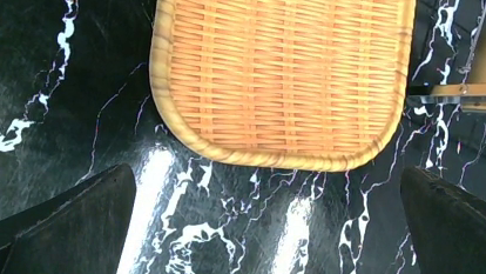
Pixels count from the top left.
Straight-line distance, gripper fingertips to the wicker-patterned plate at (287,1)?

20.6 cm

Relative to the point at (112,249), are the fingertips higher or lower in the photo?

higher

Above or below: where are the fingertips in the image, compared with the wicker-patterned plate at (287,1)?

below

